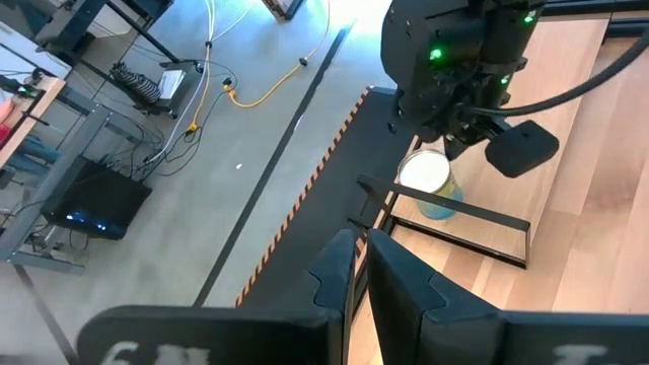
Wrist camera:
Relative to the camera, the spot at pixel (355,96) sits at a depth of 1996mm.
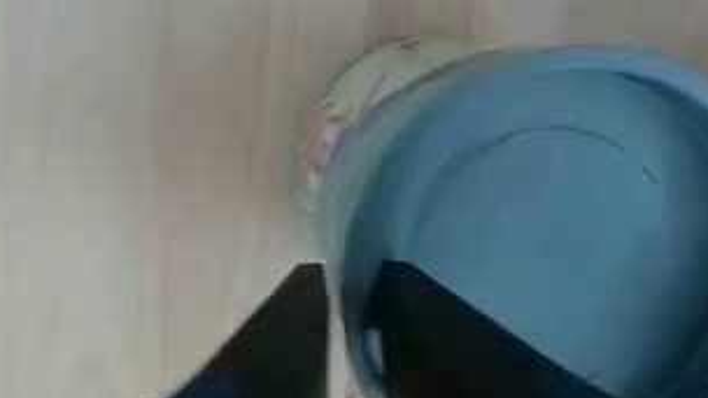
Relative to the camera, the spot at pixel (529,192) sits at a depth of 111mm.
